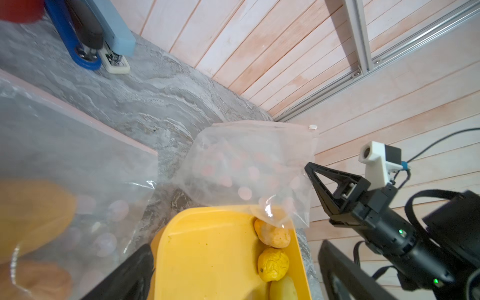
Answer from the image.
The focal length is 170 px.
If the photo were mistakenly rotated 180 degrees and then flipped top-to-bottom, which side of centre would the plastic bag at pixel column 79, row 174 be on, left or right? right
When the plastic bag at pixel column 79, row 174 is dragged toward the photo's centre, which side of it leads, left or right? right
